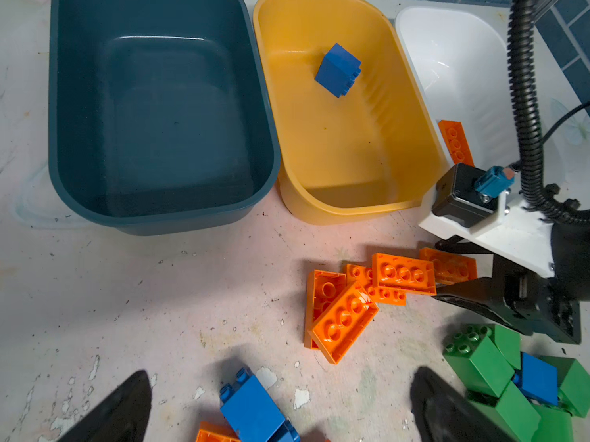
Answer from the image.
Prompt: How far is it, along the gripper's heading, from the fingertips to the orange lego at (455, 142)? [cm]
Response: Roughly 28.0 centimeters.

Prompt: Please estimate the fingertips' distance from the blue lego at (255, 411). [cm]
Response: Roughly 12.8 centimeters.

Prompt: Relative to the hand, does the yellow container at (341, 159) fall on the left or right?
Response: Right.

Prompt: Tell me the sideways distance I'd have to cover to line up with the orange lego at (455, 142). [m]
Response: 0.225 meters to the right.

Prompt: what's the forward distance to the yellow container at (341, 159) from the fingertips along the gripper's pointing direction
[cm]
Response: Roughly 24.8 centimeters.

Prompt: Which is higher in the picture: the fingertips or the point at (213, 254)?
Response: The point at (213, 254).

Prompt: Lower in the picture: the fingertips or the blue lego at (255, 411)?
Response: The blue lego at (255, 411).

